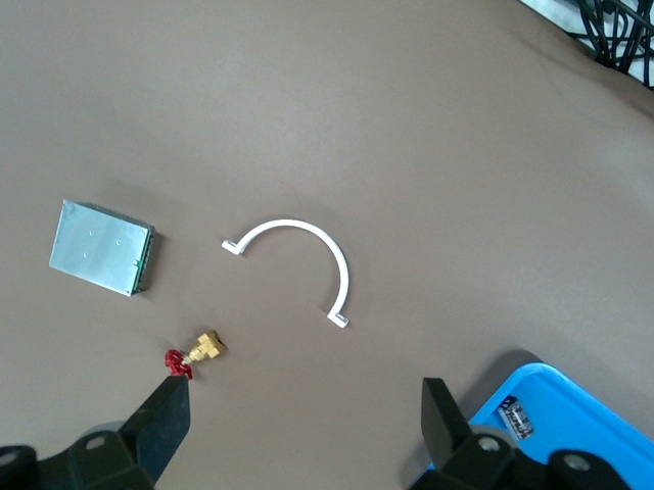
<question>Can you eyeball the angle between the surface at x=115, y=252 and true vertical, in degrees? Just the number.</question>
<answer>89</answer>
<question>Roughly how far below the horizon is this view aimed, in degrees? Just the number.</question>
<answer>82</answer>
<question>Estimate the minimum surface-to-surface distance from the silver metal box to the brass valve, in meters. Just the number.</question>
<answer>0.105</answer>
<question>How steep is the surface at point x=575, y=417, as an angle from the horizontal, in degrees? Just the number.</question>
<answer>2</answer>
